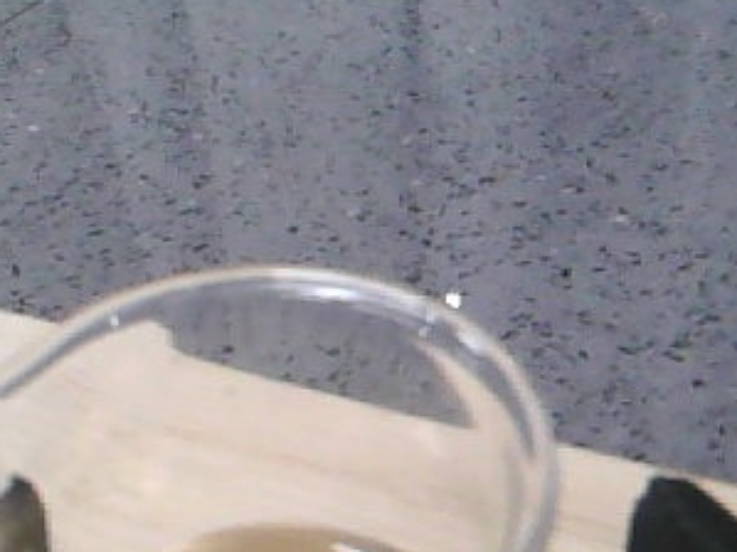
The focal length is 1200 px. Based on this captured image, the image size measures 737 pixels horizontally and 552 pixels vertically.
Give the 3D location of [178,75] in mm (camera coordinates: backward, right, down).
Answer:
(-327, -52, -55)

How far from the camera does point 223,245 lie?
258 millimetres

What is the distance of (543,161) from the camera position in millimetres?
281

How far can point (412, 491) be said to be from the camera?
0.384 feet

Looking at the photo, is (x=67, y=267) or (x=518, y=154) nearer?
(x=67, y=267)

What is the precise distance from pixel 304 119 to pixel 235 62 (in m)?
0.040

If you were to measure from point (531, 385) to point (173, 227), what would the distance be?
0.092 meters

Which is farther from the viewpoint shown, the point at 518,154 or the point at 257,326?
the point at 518,154

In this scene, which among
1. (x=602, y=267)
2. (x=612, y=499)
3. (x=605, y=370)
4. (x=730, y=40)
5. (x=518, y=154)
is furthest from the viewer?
(x=730, y=40)

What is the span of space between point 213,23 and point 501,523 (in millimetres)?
245

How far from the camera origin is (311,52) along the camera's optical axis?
33.5 cm

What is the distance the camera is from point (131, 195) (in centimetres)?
27.6

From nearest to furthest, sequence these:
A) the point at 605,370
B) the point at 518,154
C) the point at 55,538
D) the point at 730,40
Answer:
the point at 55,538 → the point at 605,370 → the point at 518,154 → the point at 730,40

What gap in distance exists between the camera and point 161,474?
0.112 meters

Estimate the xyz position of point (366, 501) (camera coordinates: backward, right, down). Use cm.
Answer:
(-11.7, 0.0, 2.2)

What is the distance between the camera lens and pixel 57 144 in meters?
0.298

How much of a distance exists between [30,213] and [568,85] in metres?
0.139

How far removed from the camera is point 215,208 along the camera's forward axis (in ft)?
0.886

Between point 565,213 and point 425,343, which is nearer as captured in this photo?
point 425,343

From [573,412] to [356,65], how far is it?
14.8 cm

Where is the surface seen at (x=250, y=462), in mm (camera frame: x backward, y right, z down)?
(-115, -11, 18)

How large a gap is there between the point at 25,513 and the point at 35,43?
0.267 metres

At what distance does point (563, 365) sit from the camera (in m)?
0.220
